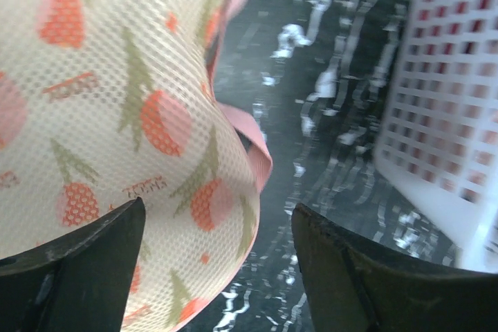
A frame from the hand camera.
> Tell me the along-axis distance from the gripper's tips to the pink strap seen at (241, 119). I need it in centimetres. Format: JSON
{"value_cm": 6.3}
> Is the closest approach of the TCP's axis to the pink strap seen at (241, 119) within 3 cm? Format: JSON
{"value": true}
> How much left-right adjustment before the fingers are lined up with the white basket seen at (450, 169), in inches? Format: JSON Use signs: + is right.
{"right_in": 5.0}
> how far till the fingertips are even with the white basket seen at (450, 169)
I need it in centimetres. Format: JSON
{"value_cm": 2.2}
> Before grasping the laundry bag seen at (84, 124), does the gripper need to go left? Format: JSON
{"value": true}
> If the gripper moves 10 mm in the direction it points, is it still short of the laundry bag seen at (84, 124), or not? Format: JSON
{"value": true}
